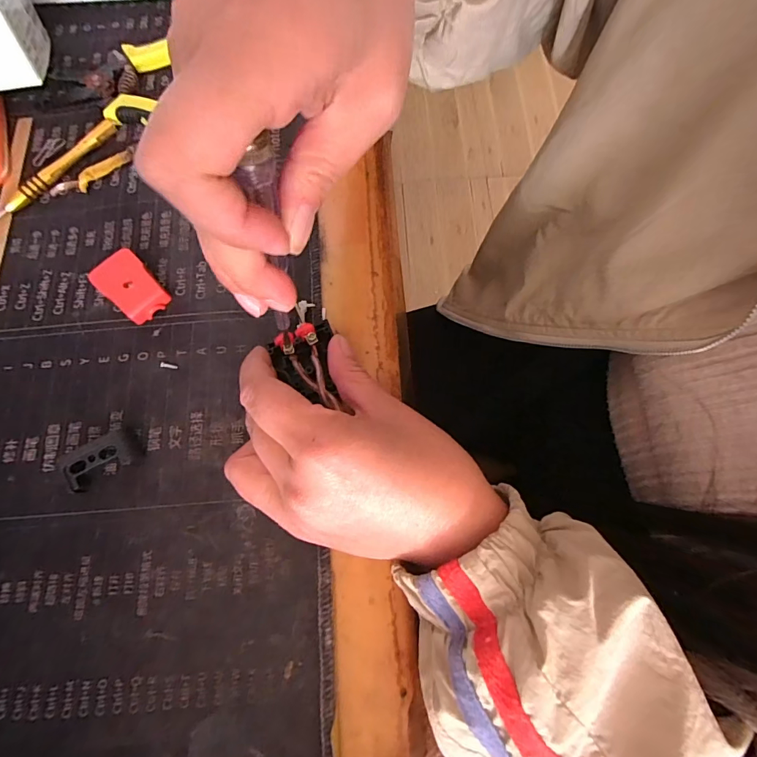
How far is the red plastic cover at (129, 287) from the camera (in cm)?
25.3
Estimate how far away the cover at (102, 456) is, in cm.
22.4
